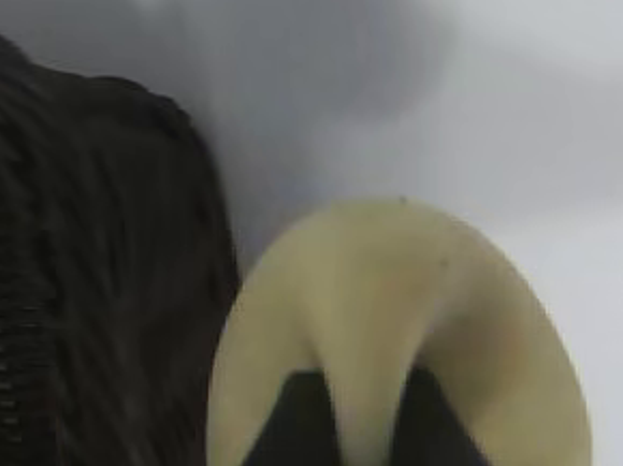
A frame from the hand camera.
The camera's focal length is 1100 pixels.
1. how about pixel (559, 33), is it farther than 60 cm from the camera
no
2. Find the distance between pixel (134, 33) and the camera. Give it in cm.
31.6 cm
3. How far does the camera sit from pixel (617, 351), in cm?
27.5 cm
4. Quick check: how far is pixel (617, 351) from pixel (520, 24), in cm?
8.5 cm
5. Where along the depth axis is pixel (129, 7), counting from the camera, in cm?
31.5 cm
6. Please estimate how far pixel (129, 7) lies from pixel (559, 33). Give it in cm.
12.4 cm
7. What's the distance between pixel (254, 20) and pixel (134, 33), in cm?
3.9 cm
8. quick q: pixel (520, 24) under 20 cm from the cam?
no
